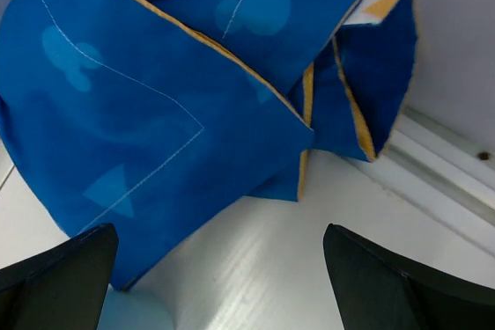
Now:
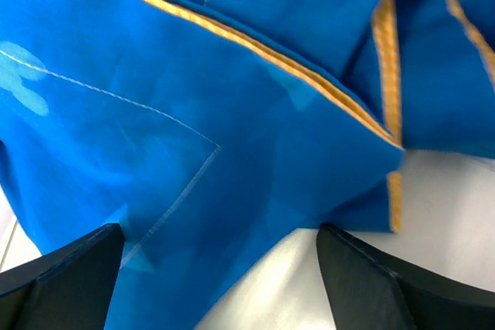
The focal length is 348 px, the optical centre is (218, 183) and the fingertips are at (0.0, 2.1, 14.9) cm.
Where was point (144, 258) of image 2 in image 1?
[128, 205]
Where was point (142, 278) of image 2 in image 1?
[125, 221]
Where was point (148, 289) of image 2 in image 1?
[129, 230]
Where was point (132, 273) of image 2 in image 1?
[117, 216]
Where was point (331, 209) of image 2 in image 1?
[264, 181]
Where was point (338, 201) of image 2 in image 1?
[272, 177]
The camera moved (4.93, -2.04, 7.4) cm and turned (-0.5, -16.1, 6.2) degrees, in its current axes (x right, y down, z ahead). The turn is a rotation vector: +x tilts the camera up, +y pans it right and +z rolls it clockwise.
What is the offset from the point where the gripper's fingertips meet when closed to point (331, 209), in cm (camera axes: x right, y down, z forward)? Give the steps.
In image 1: (264, 181)
Lens distortion: small
Corrected for the turn = (264, 181) rotated by (0.5, 16.1, -6.2) degrees = (369, 167)
Shift in y = 167 - 209 = -42 px
Pixels from centre = 167 - 183 = -16 px
Depth = (focal length * move down - pixels from centre * move ahead) / shift = (348 * (-2.04) - (-16) * 7.4) / (-42) = (-709.92 - (-118.4)) / (-42) = -591.52 / (-42) = 14.1 cm
Right of the camera = (x - centre x) * depth / focal length = (331 - 218) * 14.1 / 348 = 4.6 cm
Down from the camera = (y - centre y) * depth / focal length = (209 - 183) * 14.1 / 348 = 1.1 cm
Offset = (right, down, depth) - fingertips = (4.6, 1.1, 14.1) - (0.0, 2.1, 14.9) = (4.6, -1.0, -0.8) cm
Between the fingers? maybe
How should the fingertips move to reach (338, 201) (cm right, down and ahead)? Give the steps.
In image 1: (272, 177)
Lens distortion: small
Corrected for the turn = (272, 177) rotated by (0.5, 16.1, -6.2) degrees = (378, 161)
Shift in x = 378 - 338 = 40 px
Pixels from centre = 378 - 218 = 160 px
Depth = (focal length * move right - pixels from centre * move ahead) / shift = (348 * 4.93 - 160 * 7.4) / 40 = (1715.64 - 1184) / 40 = 531.64 / 40 = 13.3 cm
Right of the camera = (x - centre x) * depth / focal length = (338 - 218) * 13.3 / 348 = 4.6 cm
Down from the camera = (y - centre y) * depth / focal length = (201 - 183) * 13.3 / 348 = 0.7 cm
Offset = (right, down, depth) - fingertips = (4.6, 0.7, 13.3) - (0.0, 2.1, 14.9) = (4.6, -1.4, -1.6) cm
Between the fingers? no
